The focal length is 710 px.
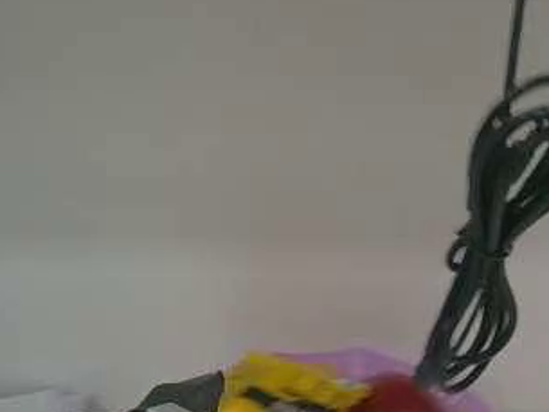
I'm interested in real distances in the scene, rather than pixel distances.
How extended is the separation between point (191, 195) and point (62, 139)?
102mm

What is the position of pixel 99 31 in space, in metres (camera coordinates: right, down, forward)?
(-0.122, -0.123, 0.518)

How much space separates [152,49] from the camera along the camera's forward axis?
51.7 centimetres

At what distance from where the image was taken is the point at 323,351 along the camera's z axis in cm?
56.2

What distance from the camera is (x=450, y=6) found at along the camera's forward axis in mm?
487

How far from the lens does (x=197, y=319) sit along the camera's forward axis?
566mm

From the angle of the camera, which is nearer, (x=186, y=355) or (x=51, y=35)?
(x=51, y=35)

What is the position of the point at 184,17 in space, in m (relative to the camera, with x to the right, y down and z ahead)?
(-0.062, -0.132, 0.509)

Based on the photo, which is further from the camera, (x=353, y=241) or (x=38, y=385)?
(x=38, y=385)

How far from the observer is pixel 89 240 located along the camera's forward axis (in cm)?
55.8

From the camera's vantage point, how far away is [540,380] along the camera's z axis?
555mm

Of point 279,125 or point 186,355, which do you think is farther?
point 186,355

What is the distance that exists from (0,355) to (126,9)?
292 mm

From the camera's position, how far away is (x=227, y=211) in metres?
0.542

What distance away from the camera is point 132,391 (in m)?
0.586

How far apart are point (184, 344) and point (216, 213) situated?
0.113 meters

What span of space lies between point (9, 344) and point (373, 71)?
35.8 centimetres
